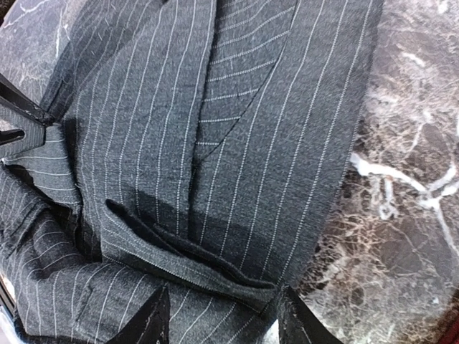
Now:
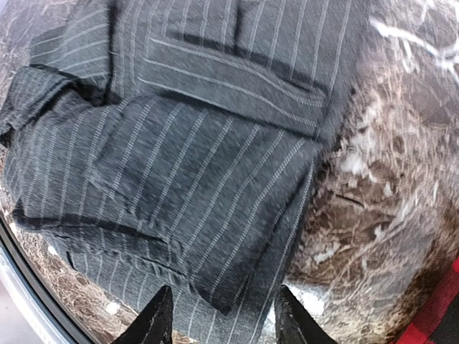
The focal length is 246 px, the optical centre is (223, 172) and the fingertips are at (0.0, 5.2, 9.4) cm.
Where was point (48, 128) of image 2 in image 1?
[31, 278]
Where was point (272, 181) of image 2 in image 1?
out of view
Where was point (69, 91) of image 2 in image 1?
[44, 219]
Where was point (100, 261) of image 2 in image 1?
out of view
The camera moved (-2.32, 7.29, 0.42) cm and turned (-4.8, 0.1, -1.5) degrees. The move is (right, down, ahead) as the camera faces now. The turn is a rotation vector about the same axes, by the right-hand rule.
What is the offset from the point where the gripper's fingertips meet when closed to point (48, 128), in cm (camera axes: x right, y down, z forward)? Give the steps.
Same point in image 1: (31, 278)
Lens distortion: too large to triangulate
Estimated depth ≈ 10.5 cm
Right of the camera ≈ -9.2 cm
Down from the camera ≈ -2.3 cm
From the fingertips = (right, down, depth) - fingertips = (-9.2, -2.3, 10.5) - (0.0, 5.2, 9.4) = (-9.2, -7.5, 1.1) cm
Between the fingers? no
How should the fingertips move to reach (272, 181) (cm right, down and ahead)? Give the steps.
Same point in image 1: out of view, so can't triangulate
Estimated depth ≈ 10.1 cm
Right of the camera = (x - centre x) * depth / focal length = (272 - 223) * 10.1 / 246 = 2.0 cm
Down from the camera = (y - centre y) * depth / focal length = (181 - 172) * 10.1 / 246 = 0.4 cm
From the fingertips = (right, down, depth) - fingertips = (2.0, 0.4, 10.1) - (0.0, 5.2, 9.4) = (2.0, -4.8, 0.7) cm
Between the fingers? no
